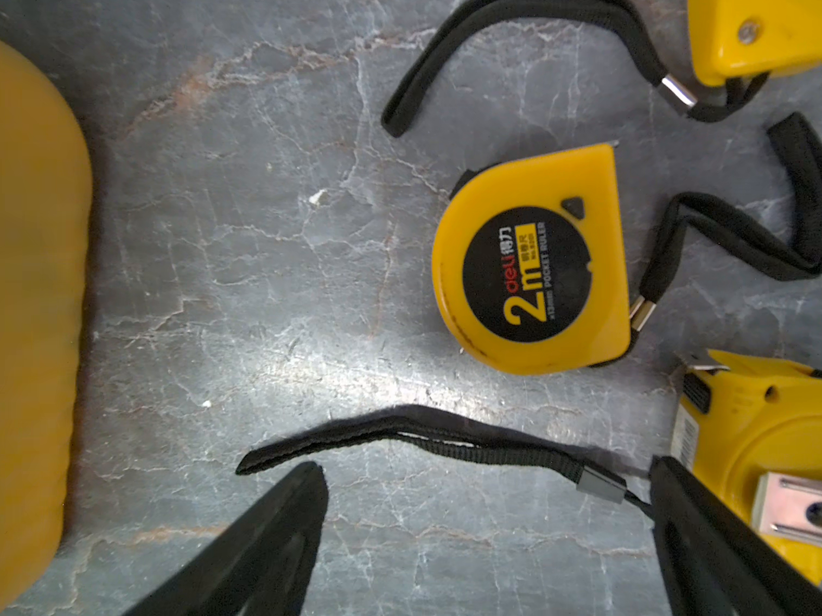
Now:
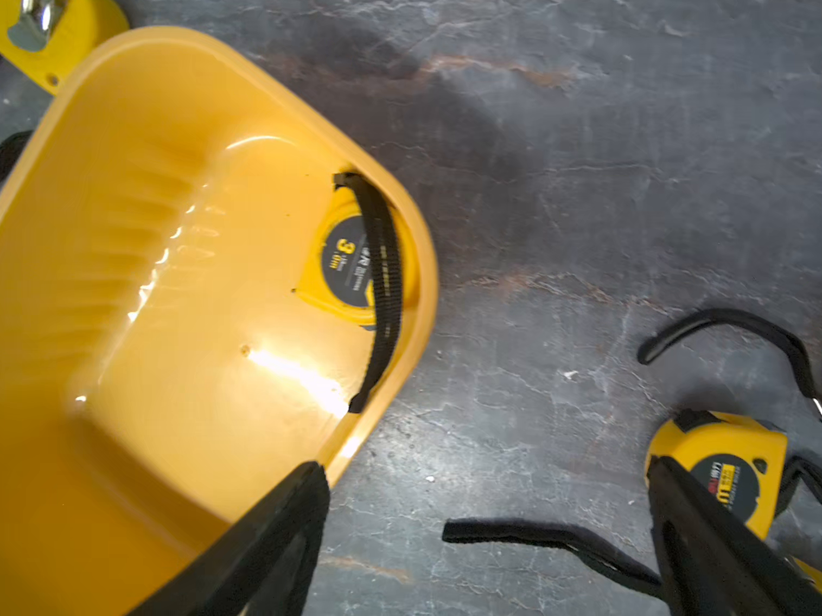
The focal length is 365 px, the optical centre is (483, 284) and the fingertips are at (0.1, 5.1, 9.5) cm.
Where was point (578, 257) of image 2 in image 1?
[260, 12]
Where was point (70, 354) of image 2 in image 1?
out of view
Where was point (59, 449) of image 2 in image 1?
out of view
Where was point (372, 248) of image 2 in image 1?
out of view
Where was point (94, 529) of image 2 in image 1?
out of view
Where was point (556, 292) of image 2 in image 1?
[252, 81]
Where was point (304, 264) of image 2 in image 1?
out of view
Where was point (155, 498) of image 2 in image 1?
out of view
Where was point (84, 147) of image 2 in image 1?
out of view
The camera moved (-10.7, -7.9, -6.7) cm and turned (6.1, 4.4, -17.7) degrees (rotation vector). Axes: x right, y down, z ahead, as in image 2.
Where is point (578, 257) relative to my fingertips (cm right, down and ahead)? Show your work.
In image 1: (260, 12)
Lens distortion: small
Without the rotation = (260, 12) rotated by (-6.1, -4.4, 17.7) degrees = (326, 4)
Shift in y = 4 - 257 = -253 px
Pixels from centre = 4 - 284 = -280 px
Depth = (focal length * move down - pixels from centre * move ahead) / shift = (365 * (-7.9) - (-280) * (-6.7)) / (-253) = (-2883.5 - 1876) / (-253) = -4759.5 / (-253) = 18.8 cm
Right of the camera = (x - centre x) * depth / focal length = (578 - 483) * 18.8 / 365 = 4.9 cm
Down from the camera = (y - centre y) * depth / focal length = (257 - 284) * 18.8 / 365 = -1.4 cm
From the fingertips = (right, down, depth) - fingertips = (4.9, -1.4, 18.8) - (0.1, 5.1, 9.5) = (4.8, -6.5, 9.3) cm
Between the fingers? no
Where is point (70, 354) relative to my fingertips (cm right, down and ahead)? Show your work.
In image 1: out of view, so can't triangulate
Depth ~ 19.4 cm
Right of the camera ~ -22.1 cm
Down from the camera ~ 3.5 cm
From the fingertips = (right, down, depth) - fingertips = (-22.1, 3.5, 19.4) - (0.1, 5.1, 9.5) = (-22.2, -1.6, 9.9) cm
Between the fingers? no
